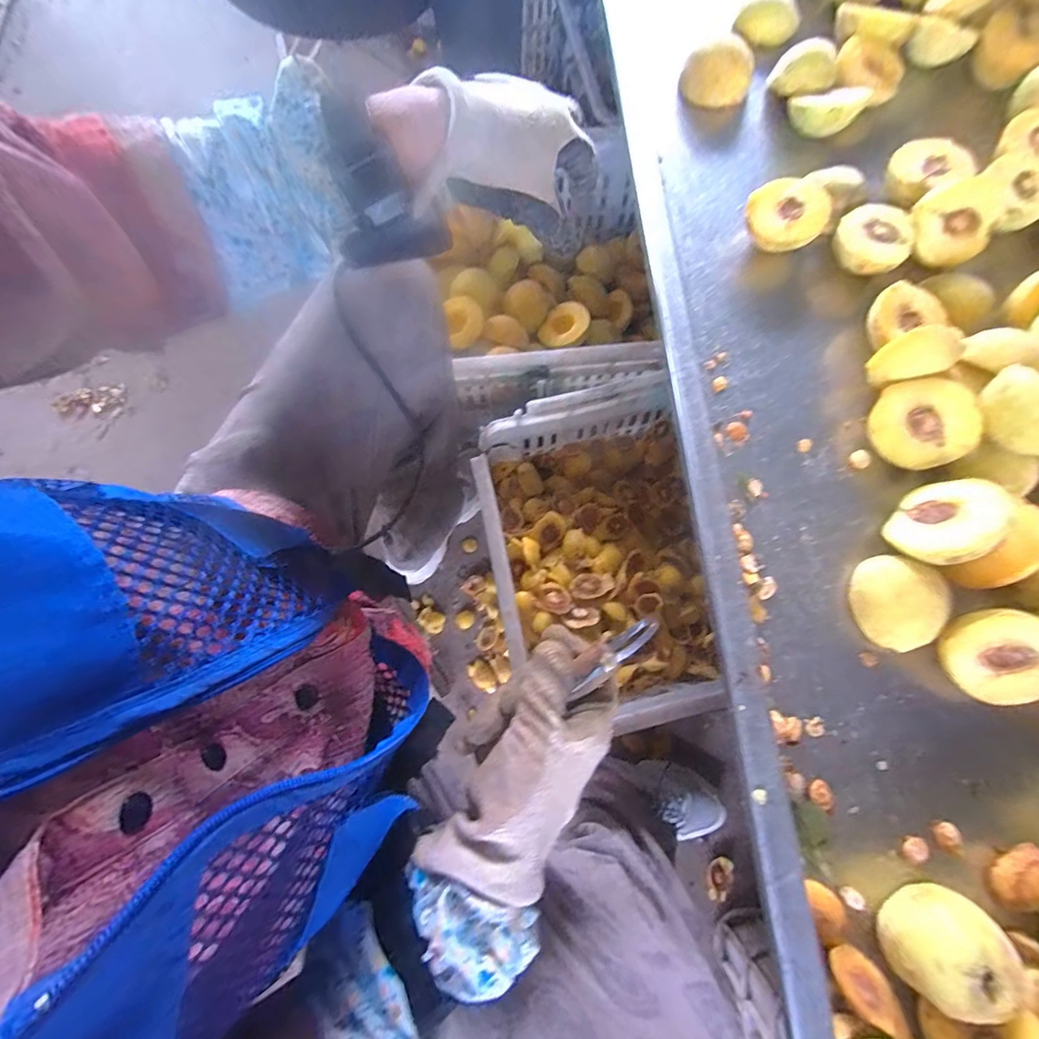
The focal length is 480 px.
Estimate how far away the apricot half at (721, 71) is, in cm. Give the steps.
Opposite edges: (716, 35), (716, 110)
Real size ≈ 7.9 cm
Size in pixels = 110 - 35 = 75 px
Distance from the camera = focal length · real size / size in pixels = 480 · 7.9 / 75 = 50.6 cm
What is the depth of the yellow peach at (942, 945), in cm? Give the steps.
Opposite edges: (890, 895), (1018, 1014)
Real size ≈ 10.7 cm
Size in pixels = √((1018 - 890)² + (1014 - 895)²) = 175 px
Distance from the camera = focal length · real size / size in pixels = 480 · 10.7 / 175 = 29.3 cm
